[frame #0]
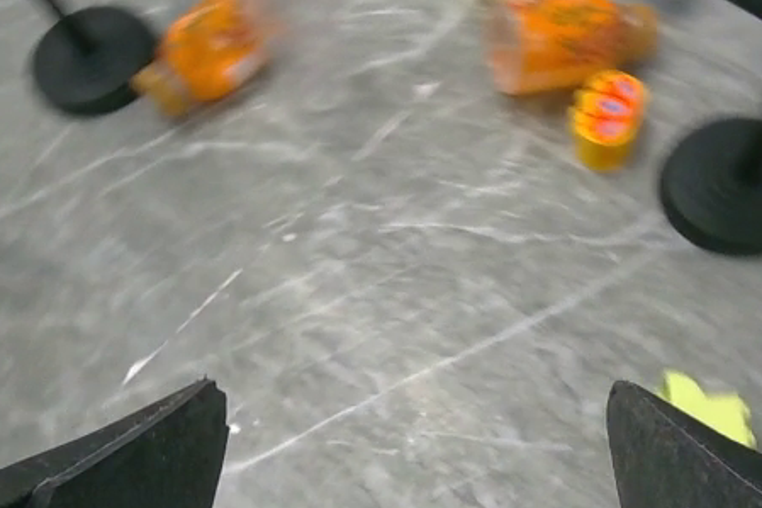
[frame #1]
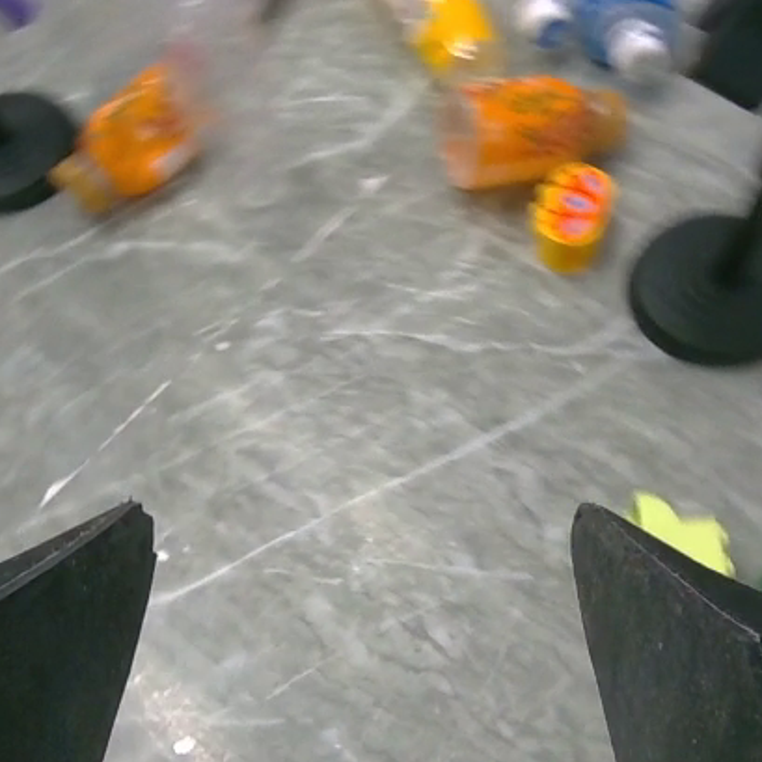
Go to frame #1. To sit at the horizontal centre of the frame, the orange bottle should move left.
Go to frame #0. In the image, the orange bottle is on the right.
